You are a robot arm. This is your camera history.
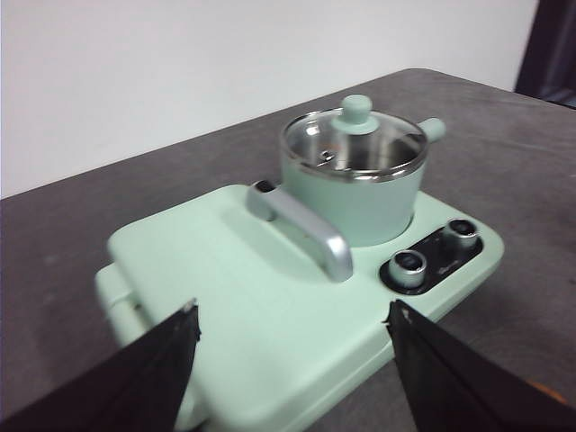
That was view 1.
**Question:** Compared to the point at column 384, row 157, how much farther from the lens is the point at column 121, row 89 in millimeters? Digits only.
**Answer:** 227

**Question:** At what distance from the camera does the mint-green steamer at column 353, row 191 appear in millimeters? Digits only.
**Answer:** 389

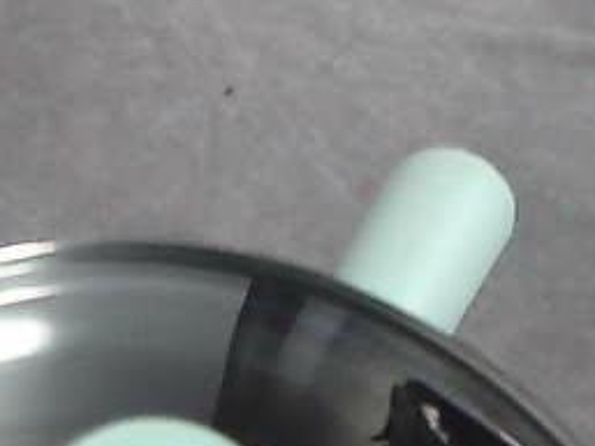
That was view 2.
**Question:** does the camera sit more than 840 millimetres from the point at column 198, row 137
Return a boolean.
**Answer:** false

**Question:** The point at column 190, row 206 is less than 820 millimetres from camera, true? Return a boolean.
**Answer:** true

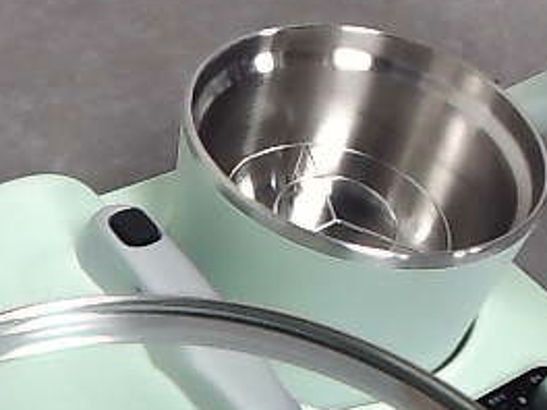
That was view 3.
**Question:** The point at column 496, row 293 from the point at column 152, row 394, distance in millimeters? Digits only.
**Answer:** 202

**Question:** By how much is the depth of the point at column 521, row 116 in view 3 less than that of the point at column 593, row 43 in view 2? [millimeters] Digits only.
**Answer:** 80

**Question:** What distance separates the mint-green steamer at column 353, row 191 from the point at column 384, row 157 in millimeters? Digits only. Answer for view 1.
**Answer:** 74

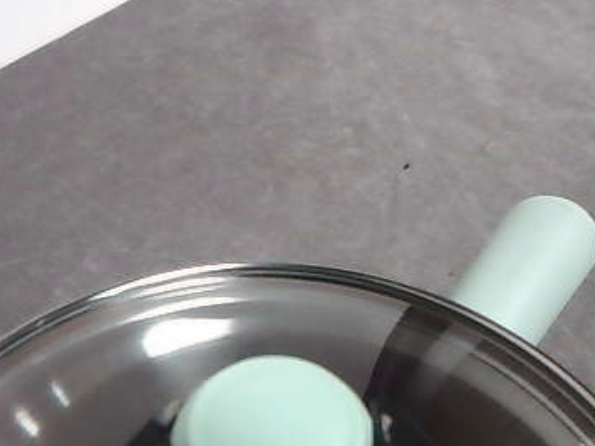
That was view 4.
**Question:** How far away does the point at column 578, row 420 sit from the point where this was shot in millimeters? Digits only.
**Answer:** 167

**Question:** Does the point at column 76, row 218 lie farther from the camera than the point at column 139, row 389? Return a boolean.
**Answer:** true

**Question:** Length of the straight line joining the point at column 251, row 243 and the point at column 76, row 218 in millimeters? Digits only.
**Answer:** 100

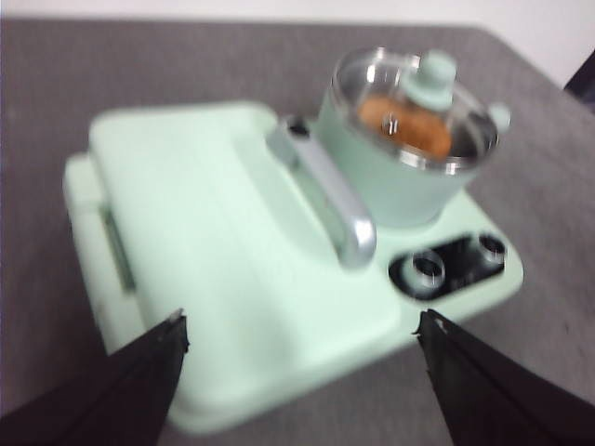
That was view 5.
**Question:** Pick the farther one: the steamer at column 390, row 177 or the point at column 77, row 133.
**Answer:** point at column 77, row 133

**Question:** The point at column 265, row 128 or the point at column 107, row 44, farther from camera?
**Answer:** point at column 107, row 44

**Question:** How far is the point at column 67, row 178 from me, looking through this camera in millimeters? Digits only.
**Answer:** 304

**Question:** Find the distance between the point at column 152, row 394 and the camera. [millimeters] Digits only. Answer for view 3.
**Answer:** 347

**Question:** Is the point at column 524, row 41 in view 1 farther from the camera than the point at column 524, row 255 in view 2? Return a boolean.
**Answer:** true

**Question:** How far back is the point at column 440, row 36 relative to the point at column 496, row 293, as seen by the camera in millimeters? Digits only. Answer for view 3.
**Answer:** 288

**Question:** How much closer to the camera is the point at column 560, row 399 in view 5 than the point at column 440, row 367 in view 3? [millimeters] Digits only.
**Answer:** 358

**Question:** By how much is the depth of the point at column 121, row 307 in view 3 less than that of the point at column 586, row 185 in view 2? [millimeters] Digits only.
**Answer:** 262

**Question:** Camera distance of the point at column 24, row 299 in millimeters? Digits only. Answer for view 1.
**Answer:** 456

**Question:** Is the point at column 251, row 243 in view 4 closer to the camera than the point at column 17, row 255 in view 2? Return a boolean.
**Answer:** false

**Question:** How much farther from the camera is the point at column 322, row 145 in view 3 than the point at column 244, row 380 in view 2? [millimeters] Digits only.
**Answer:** 278

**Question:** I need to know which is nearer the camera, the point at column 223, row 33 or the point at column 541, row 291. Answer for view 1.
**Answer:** point at column 541, row 291

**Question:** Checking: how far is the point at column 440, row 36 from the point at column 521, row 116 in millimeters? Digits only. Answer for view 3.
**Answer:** 332

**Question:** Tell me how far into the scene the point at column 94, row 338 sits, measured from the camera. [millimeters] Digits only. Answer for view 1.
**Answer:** 411

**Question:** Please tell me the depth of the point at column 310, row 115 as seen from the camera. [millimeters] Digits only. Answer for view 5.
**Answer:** 565

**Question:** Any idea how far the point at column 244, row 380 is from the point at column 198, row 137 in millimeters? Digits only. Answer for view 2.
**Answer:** 248

